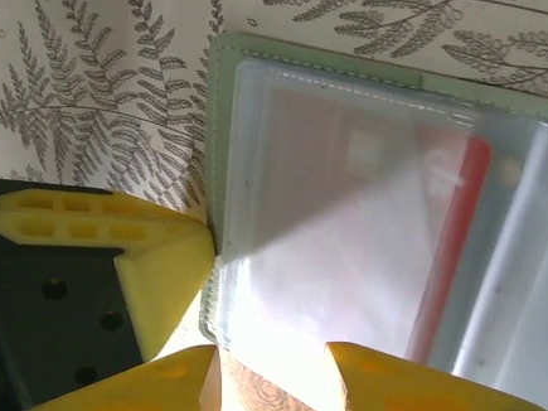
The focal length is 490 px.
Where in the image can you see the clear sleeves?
(339, 206)

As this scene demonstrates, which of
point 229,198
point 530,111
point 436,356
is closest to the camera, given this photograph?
point 530,111

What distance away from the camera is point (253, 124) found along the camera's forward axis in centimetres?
13.9

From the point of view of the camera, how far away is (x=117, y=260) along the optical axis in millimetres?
124

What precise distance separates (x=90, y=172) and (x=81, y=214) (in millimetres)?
58

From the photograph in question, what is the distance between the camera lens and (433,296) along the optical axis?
0.381ft

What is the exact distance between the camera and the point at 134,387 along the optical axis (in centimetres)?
7.4

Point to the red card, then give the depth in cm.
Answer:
(452, 243), 10.9 cm

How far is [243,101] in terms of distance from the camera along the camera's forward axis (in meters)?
0.140

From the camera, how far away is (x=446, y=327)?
0.117 meters

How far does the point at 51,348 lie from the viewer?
0.125 meters

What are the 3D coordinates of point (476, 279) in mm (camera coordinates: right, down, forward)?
(45, 16, 109)

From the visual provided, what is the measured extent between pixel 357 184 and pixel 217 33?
61 mm

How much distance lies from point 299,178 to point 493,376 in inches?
2.60

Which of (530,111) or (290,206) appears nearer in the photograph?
(530,111)

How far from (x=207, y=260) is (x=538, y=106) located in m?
0.102

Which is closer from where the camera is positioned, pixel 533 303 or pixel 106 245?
pixel 533 303

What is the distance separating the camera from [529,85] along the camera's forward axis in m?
0.099

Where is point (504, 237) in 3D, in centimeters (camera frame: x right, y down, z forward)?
(4.8, 0.7, 10.3)
